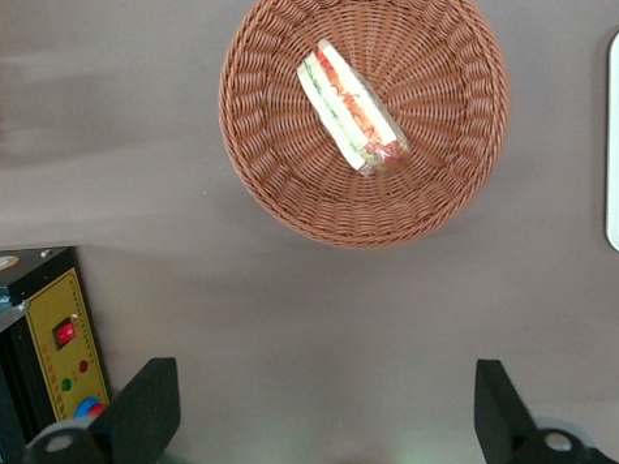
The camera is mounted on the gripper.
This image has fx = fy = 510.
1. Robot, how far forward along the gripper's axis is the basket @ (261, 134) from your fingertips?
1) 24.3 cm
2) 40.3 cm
2
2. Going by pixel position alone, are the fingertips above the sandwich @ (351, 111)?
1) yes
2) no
2
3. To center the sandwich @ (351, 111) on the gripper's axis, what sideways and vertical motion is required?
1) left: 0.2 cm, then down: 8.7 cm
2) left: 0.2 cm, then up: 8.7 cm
2
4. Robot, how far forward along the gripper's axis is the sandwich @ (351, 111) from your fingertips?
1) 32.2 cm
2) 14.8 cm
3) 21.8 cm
1
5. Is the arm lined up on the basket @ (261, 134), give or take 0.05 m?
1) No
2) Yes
1
